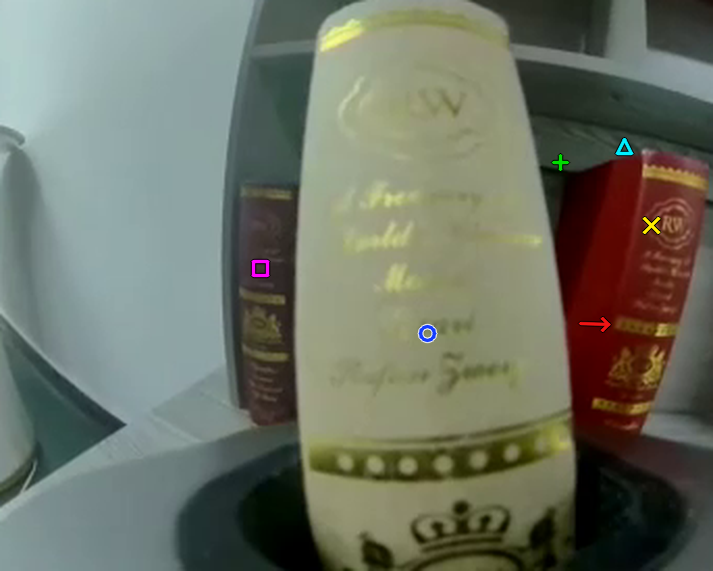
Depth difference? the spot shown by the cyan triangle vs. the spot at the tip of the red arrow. 0.06 m
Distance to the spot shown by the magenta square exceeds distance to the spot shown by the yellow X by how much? 0.11 m
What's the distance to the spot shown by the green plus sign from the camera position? 0.25 m
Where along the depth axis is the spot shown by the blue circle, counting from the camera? 0.05 m
